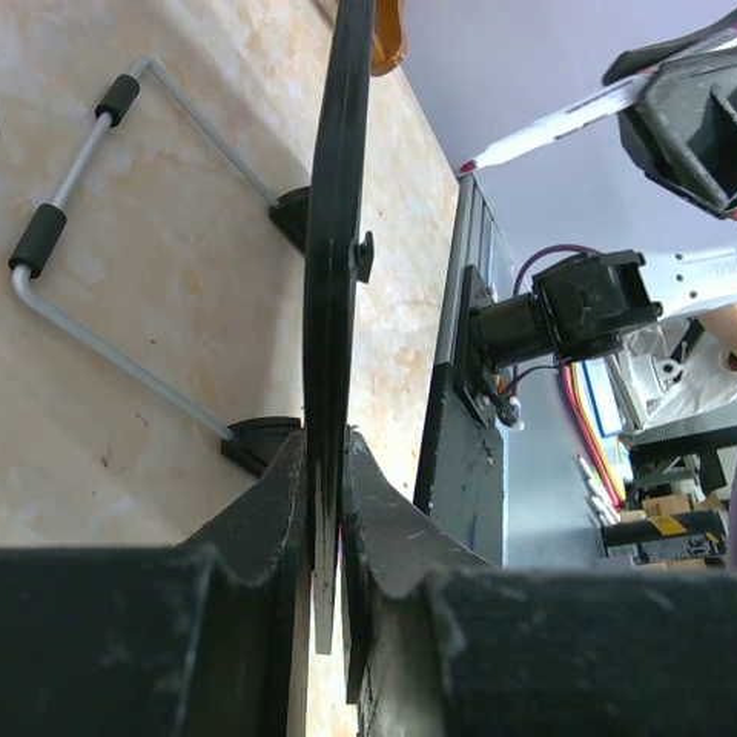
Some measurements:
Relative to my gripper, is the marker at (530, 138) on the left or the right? right
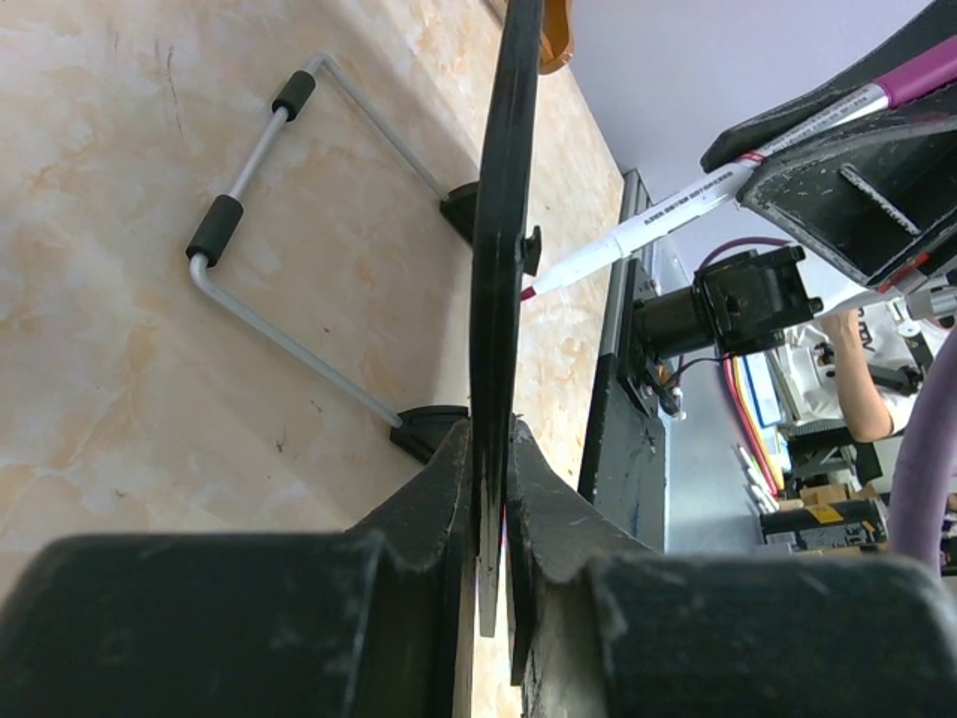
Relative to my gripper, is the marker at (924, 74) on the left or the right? right
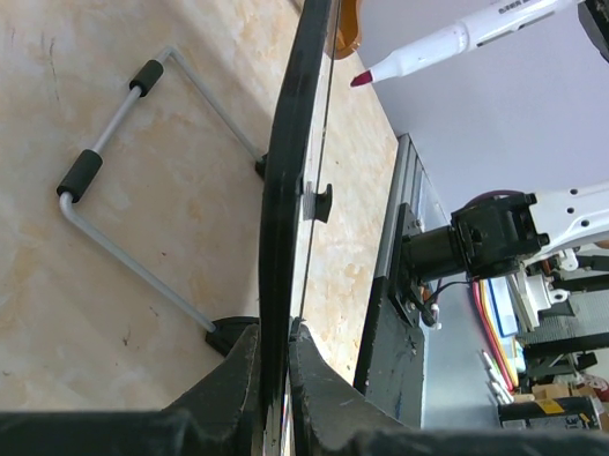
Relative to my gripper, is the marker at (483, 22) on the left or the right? right
